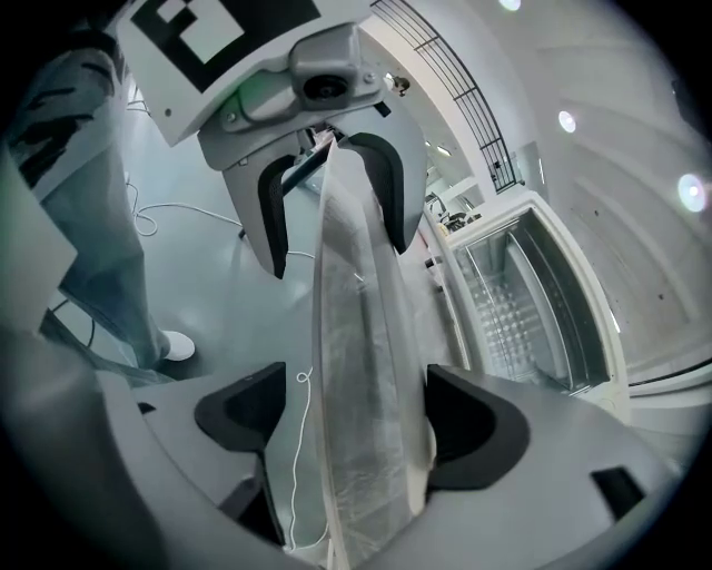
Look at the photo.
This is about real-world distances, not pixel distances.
The point at [246, 164] lies at a distance from the point at [507, 330] of about 22.8 inches.
Of the point at [507, 330] and the point at [284, 131], the lower depth value goes to the point at [284, 131].
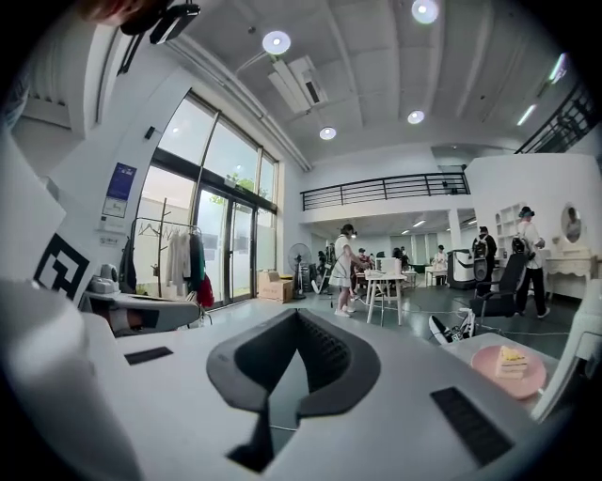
The point at [235, 248] lies at a distance from the point at [410, 192] of about 200.6 inches.
Of the point at [235, 248] and the point at [410, 192], the lower depth value goes to the point at [235, 248].
